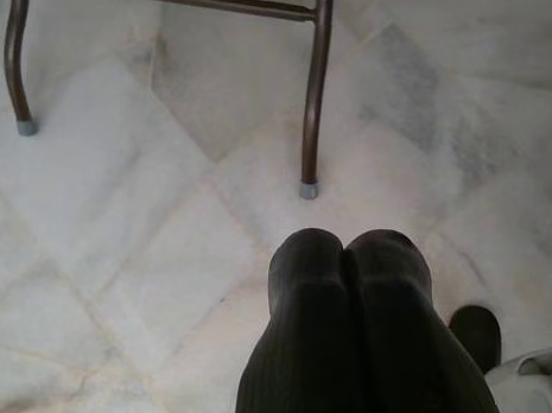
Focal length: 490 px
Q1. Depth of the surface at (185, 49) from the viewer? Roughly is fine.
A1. 29 inches

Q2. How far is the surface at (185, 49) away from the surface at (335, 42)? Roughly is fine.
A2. 9 inches

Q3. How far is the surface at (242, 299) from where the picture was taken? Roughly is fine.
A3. 26 inches

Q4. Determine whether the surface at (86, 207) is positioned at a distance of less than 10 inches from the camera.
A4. no

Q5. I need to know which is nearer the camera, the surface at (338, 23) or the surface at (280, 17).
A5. the surface at (280, 17)

